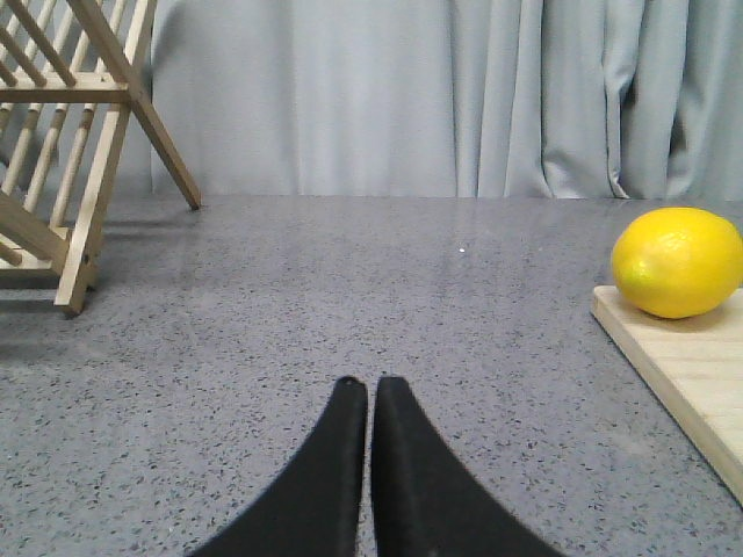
After spinning the image half a turn, is the wooden dish rack located at x=44, y=243 on the right-hand side? -> Yes
Cropping away the half of the image without the lemon, which half would be kept, left or right? -> Right
Which way, right or left, should a helper shove the lemon, as seen by the camera, so the gap between it and the gripper grows? -> Right
To push the wooden dish rack located at x=44, y=243 off the farther of the photo's left and right edges, which side of it do I poke, left or right? -> Left
